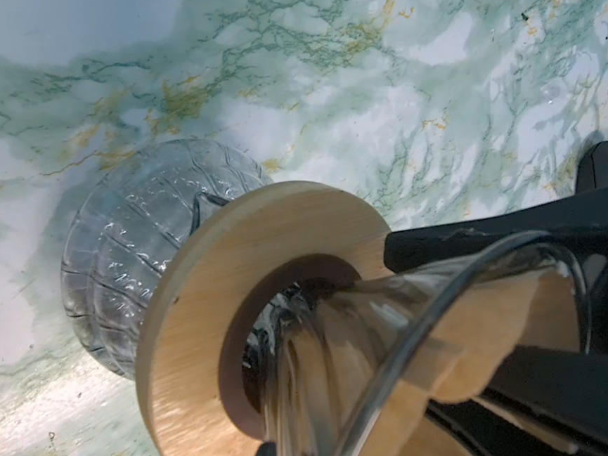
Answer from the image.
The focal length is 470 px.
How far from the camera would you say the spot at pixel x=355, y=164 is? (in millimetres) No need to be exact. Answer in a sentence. The depth is 296 millimetres.
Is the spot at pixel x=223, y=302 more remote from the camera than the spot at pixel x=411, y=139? No.
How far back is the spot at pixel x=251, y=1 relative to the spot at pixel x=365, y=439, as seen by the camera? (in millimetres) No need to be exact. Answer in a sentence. The spot at pixel x=251, y=1 is 150 millimetres farther back.
